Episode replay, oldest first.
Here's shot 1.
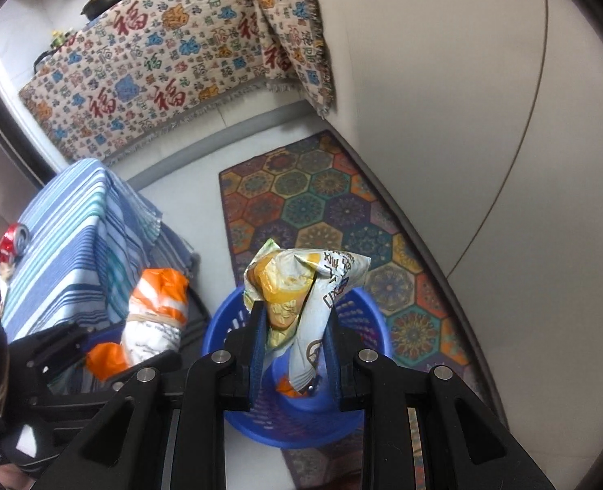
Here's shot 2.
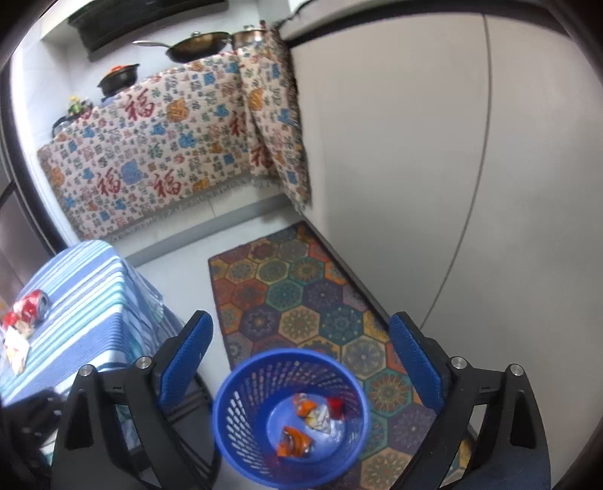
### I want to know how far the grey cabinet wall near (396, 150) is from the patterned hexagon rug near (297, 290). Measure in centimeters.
55.1 cm.

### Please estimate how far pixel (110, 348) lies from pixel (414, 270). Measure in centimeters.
46.6 cm.

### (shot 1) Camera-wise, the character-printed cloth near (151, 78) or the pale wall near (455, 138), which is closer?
The pale wall.

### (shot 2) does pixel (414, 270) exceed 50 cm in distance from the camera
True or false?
False.

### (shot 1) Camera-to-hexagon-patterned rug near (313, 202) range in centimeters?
71.5 cm.

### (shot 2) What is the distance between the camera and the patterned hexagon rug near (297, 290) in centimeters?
75.8 cm.

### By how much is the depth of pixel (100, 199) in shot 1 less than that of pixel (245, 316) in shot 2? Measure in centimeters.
48.1 cm.

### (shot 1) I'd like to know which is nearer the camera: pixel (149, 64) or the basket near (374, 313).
The basket near (374, 313).

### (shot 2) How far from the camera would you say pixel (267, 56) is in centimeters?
48.6 cm.

